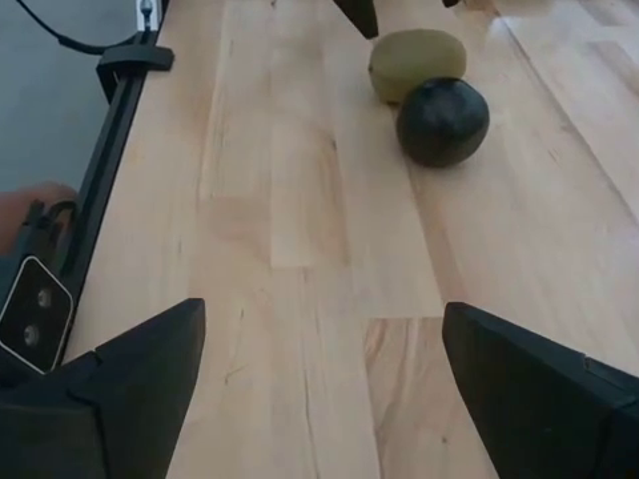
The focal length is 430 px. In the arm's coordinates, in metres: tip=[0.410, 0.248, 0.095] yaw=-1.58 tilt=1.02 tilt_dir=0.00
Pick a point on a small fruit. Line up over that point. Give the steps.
Small fruit: at (418, 55)
Where the gripper would land: (320, 430)
Error right in the picture: about 0.077 m
Error up in the picture: about 0.241 m
Picture right, in the arm's axes = (cos(yaw), sin(yaw)) = (cos(-1.58), sin(-1.58)) = (-0.009, -1.000)
Picture up, in the arm's axes = (-sin(yaw), cos(yaw)) = (1.000, -0.009)
Move = error right * picture right + error up * picture up = 0.077 * (-0.009, -1.000) + 0.241 * (1.000, -0.009) = (0.240, -0.079) m
New position = tip + move = (0.410, 0.248) + (0.240, -0.079) = (0.650, 0.169) m
Distance to move = sqrt(0.240^2 + (-0.079)^2) = 0.253 m
Already lined up (within 0.02 m)? 0.253 >= 0.02, so no
